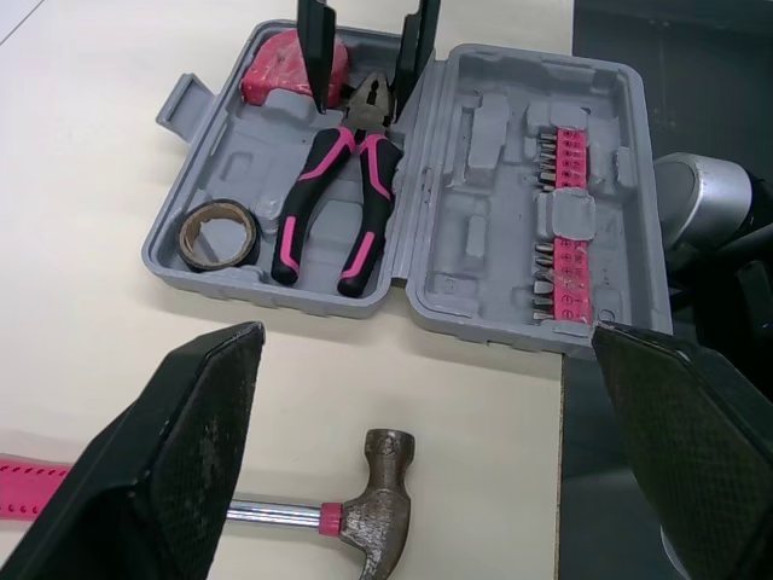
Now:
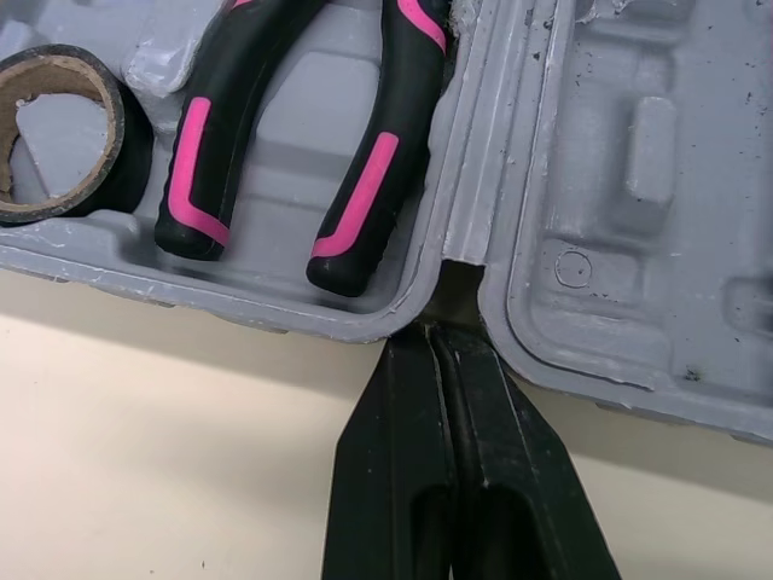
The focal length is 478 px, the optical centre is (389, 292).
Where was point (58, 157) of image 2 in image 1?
[222, 245]
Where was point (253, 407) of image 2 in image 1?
[311, 350]
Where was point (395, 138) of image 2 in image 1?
[373, 233]
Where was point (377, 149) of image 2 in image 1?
[366, 238]
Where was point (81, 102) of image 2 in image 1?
[230, 221]
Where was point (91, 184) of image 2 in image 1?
[243, 254]
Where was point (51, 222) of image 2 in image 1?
[229, 268]
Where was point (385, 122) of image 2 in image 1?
[367, 228]
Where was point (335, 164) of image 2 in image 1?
[344, 247]
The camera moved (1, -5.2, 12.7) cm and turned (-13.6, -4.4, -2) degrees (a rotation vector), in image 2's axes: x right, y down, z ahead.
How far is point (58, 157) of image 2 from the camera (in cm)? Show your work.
Match in image 1: (222, 245)
Lens distortion: small
Without the rotation = (222, 245) rotated by (13.6, 4.4, 2) degrees = (258, 123)
Shift in x = 258 − 58 = 200 px
Pixels from centre = 258 − 389 = -131 px
Depth = (focal length × move right − pixels from centre × move ahead) ÷ shift = (478 × 1 − (-131) × 12.7) ÷ 200 = (478 − (-1663.7)) ÷ 200 = 2141.7 ÷ 200 = 10.7 cm
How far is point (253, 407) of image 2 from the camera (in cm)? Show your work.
Match in image 1: (311, 350)
Lens distortion: small
Without the rotation = (311, 350) rotated by (13.6, 4.4, 2) degrees = (348, 234)
Shift in y = 234 − 407 = -173 px
Pixels from centre = 234 − 292 = -58 px
Depth = (focal length × move down − pixels from centre × move ahead) ÷ shift = (478 × (-5.2) − (-58) × 12.7) ÷ (-173) = (-2485.6 − (-736.6)) ÷ (-173) = -1749 ÷ (-173) = 10.1 cm
